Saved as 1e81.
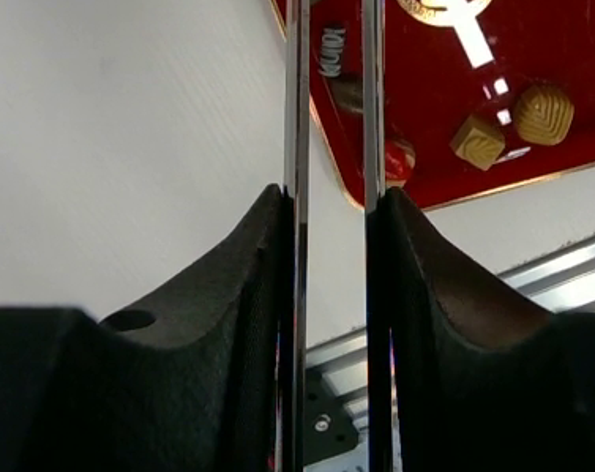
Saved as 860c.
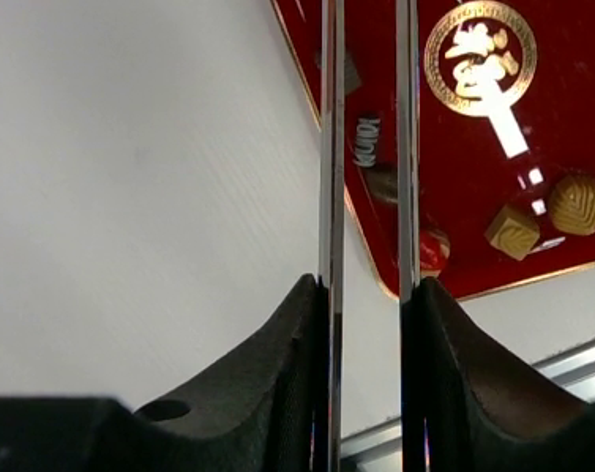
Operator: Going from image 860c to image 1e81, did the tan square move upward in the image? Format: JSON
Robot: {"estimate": "yes"}
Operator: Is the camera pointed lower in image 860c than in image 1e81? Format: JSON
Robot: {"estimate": "no"}
